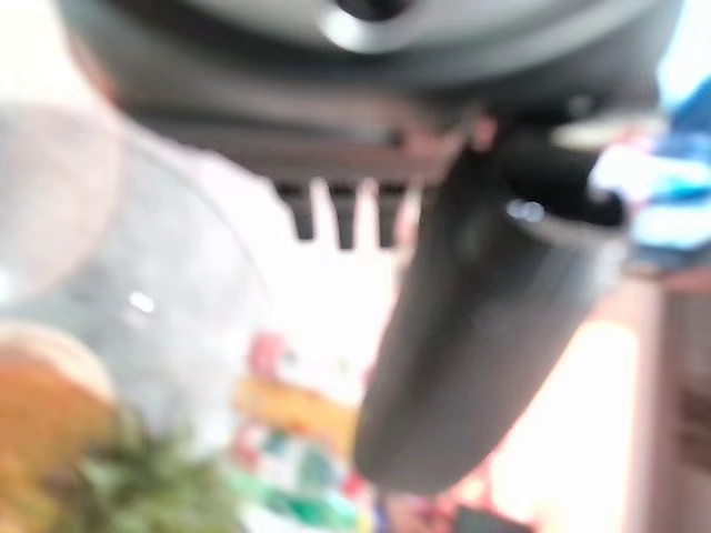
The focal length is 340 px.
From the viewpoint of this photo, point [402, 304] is 7.8 cm away.
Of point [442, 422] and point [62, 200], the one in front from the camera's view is point [442, 422].
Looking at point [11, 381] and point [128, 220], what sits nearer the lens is point [11, 381].
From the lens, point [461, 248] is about 5.6 cm away.
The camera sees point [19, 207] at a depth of 22.6 cm.
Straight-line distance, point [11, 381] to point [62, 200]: 13.3 cm.
